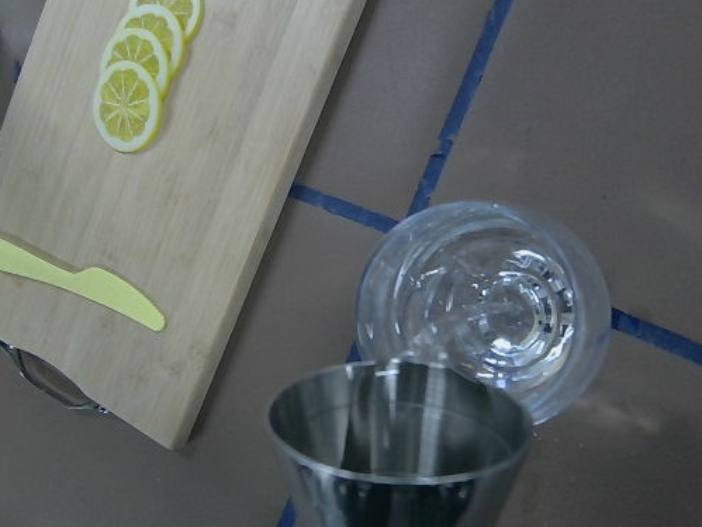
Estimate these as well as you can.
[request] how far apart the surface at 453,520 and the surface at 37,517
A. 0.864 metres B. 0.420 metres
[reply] B
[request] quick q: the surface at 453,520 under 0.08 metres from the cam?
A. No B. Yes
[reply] A
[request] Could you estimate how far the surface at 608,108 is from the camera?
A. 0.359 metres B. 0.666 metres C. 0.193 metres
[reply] A
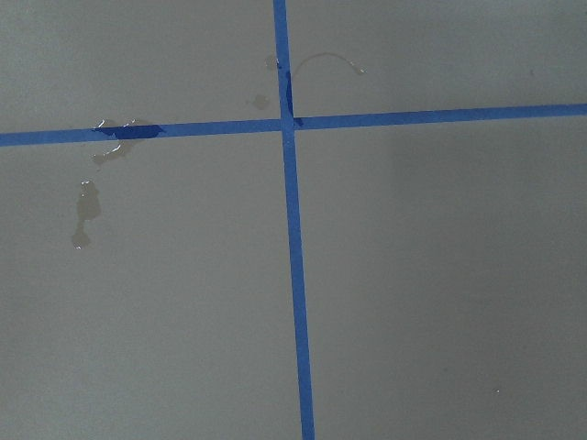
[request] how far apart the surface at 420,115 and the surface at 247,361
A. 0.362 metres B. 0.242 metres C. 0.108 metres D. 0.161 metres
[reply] B
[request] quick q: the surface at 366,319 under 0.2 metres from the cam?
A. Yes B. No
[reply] B
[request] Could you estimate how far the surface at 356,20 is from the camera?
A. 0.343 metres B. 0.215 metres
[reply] A
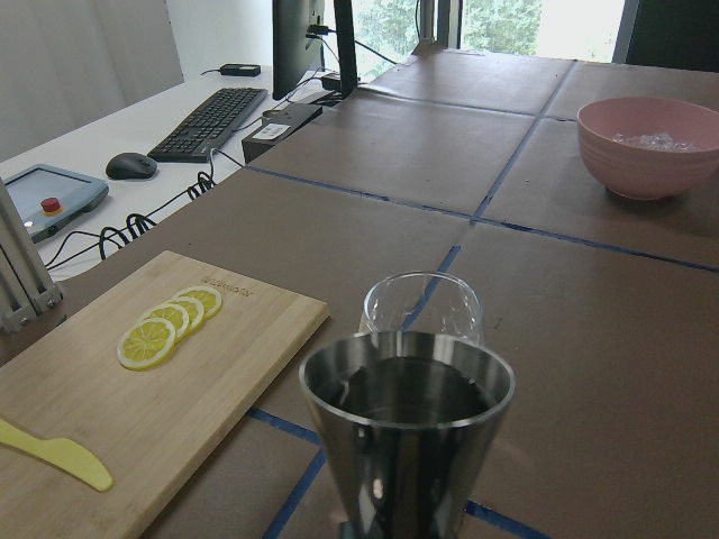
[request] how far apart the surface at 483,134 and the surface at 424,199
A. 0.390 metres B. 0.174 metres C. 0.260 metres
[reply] C
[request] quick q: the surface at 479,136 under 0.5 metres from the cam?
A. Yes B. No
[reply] B
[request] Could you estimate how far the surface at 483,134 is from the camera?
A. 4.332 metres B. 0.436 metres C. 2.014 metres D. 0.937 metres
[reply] D
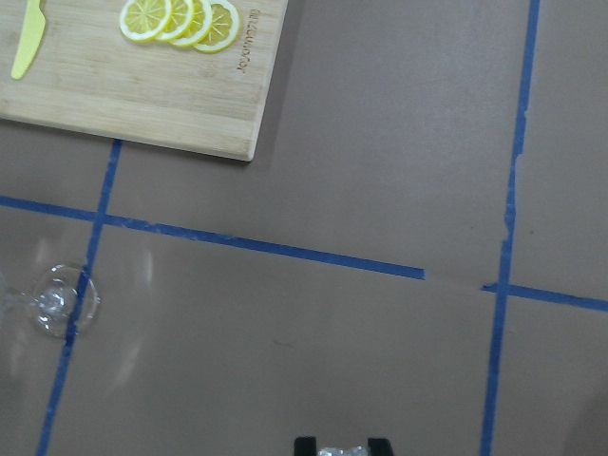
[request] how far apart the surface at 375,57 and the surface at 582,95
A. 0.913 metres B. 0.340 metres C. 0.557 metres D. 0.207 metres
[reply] D
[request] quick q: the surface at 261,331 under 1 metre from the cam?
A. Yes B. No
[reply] A
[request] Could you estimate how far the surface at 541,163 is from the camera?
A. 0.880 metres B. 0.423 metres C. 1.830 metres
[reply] B
